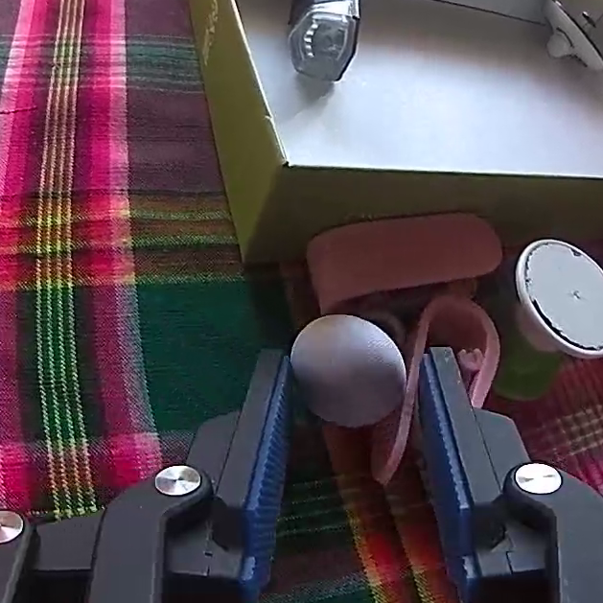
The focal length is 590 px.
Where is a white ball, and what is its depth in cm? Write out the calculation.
Position in the image: (350, 368)
Edges: (323, 317), (375, 422)
Apparent size = √((375 - 323)² + (422 - 317)²) = 117 px
Actual size ≈ 2.4 cm
Distance from the camera = focal length · actual size / apparent size = 590 · 2.4 / 117 = 12.1 cm
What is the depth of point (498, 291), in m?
0.154
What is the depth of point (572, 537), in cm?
6.4
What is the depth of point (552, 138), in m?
0.237
